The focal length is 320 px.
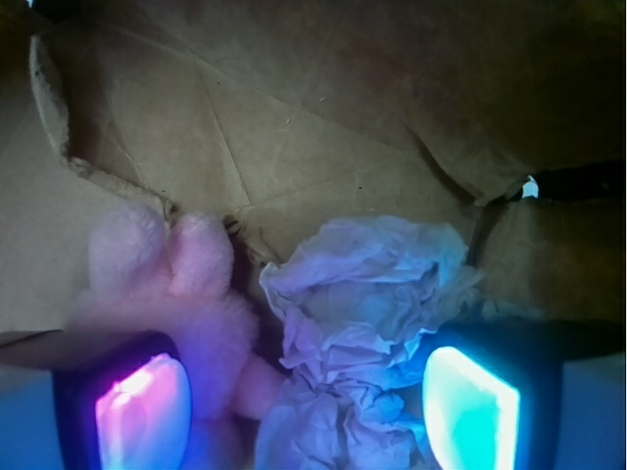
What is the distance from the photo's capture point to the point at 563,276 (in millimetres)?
86

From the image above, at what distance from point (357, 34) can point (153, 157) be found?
0.071m

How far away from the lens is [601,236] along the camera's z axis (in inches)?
2.99

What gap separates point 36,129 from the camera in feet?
0.302

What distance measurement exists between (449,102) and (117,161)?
9.9 cm

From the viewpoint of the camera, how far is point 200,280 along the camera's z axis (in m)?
0.078

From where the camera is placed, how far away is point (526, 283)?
9.6cm

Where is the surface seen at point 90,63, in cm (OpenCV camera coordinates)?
(-6.3, -5.4, 9.2)

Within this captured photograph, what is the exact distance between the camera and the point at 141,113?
0.095 metres

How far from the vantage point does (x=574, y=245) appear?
0.274ft

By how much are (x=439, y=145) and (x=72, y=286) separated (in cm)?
12.0

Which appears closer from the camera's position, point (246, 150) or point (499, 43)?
point (499, 43)

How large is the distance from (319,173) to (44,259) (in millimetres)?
88

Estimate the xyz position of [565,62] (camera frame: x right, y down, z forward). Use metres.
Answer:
(0.056, -0.037, 0.061)

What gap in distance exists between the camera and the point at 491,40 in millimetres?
71

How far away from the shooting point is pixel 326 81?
0.106m

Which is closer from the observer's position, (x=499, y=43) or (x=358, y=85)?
(x=499, y=43)

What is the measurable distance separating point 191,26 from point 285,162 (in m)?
0.051

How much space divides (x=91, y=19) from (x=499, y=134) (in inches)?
5.07

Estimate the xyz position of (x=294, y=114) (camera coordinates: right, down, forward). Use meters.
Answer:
(-0.001, -0.043, 0.109)
